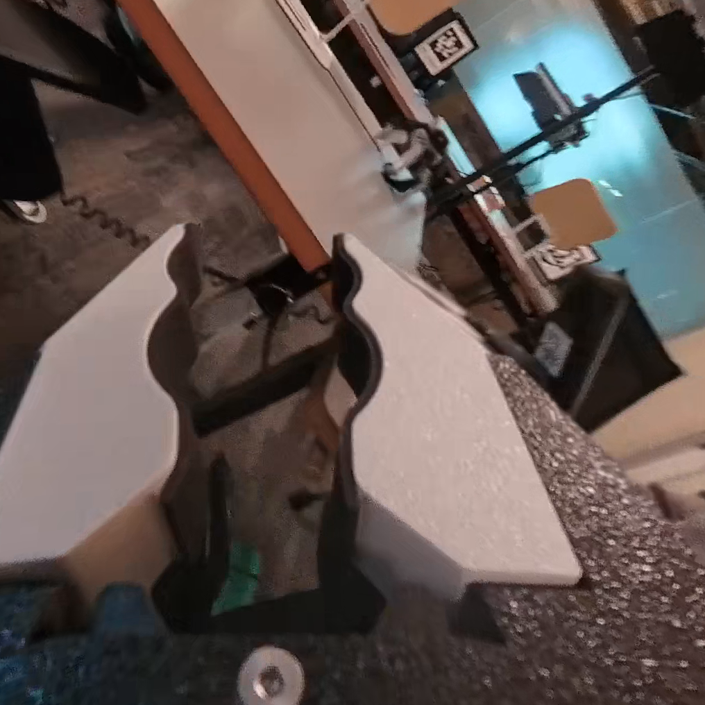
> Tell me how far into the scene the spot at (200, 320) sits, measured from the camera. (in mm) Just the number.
1708
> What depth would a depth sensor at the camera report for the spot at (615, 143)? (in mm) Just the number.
4236
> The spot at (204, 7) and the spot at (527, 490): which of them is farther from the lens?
spot at (204, 7)
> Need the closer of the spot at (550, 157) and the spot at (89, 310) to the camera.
spot at (89, 310)
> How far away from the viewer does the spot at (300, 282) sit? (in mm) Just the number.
593
